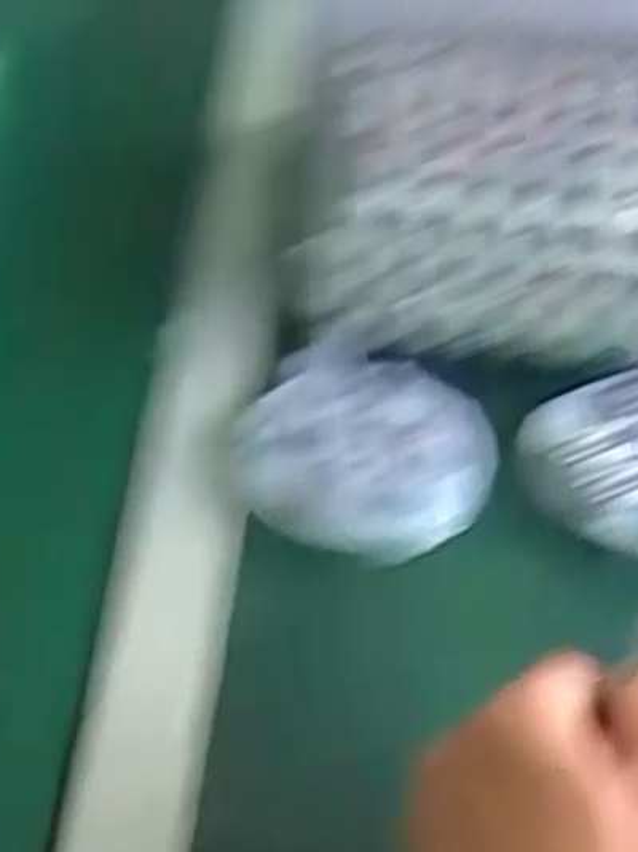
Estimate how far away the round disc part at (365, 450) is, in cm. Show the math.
Endpoints: (232, 460), (499, 460)
Physical size ≈ 12.2 cm
Size in the image = 499 − 232 = 267 px
Focal length ≈ 1230 px
Distance = focal length × physical size ÷ size in the image = 1230 × 12.2 ÷ 267 = 56.2 cm
